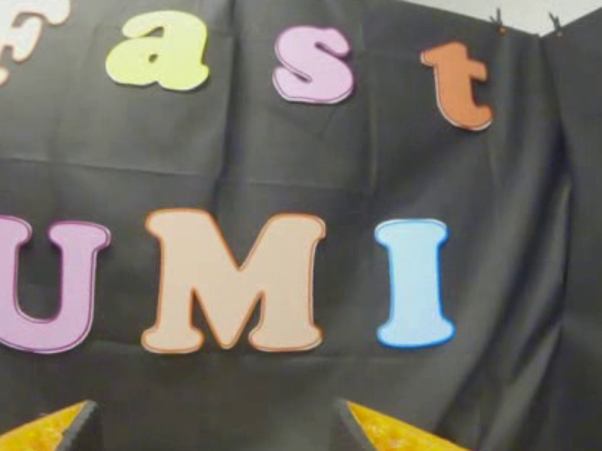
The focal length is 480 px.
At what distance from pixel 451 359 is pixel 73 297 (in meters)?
0.804

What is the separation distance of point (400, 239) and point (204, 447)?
2.124 ft

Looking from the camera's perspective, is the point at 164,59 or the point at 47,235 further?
the point at 164,59

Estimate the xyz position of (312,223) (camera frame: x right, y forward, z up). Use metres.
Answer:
(0.025, 1.006, 0.005)

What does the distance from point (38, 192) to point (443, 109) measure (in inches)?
38.63

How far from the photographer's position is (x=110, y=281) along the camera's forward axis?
890mm

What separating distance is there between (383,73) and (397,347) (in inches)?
29.37

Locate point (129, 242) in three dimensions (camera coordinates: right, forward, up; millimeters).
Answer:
(-342, 919, -40)

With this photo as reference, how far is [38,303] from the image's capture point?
847 millimetres

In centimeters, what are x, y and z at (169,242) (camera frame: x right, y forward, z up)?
(-26.3, 93.4, -3.9)

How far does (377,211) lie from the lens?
1.052 metres

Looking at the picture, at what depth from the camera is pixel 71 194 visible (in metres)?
0.914

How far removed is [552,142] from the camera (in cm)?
114.0

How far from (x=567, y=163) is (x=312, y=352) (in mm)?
859

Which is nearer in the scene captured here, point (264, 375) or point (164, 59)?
point (264, 375)

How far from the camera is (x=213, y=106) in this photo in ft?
3.384

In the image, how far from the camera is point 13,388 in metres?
0.790

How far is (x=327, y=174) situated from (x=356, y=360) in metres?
0.459

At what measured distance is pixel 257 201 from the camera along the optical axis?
99.8 cm

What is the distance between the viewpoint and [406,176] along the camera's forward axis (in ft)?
3.562

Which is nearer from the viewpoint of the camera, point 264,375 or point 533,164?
point 264,375
